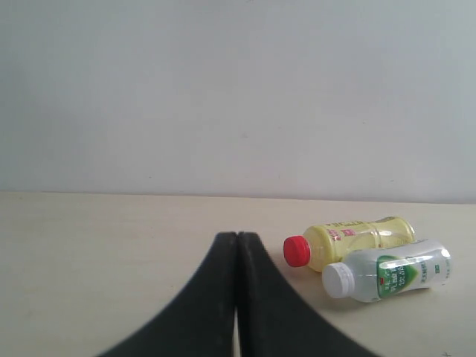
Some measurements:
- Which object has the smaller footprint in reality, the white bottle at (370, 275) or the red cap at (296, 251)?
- the red cap
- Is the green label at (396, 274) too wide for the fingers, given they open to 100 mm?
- no
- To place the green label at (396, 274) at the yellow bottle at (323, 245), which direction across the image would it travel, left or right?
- left
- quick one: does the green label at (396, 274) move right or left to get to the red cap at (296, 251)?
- left
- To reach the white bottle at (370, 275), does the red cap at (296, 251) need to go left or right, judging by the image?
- right
